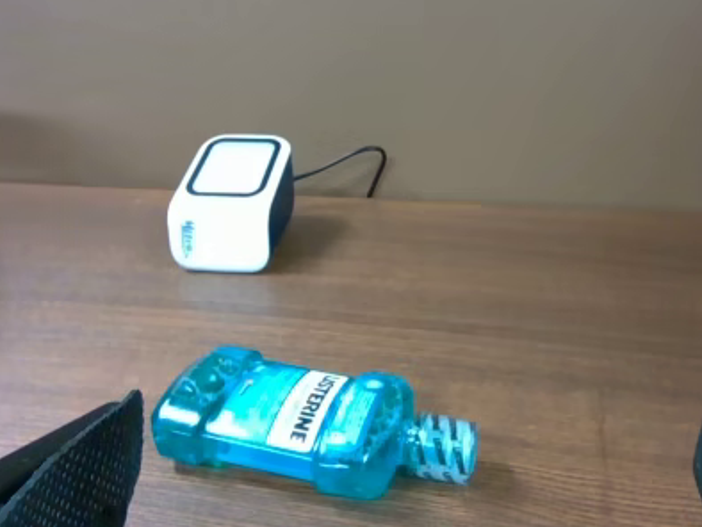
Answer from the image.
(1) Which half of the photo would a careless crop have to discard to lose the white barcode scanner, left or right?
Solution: Left.
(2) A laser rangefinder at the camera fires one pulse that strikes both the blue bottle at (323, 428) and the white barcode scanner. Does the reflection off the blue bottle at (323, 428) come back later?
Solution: No.
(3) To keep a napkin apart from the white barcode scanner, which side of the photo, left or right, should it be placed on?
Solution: Right.
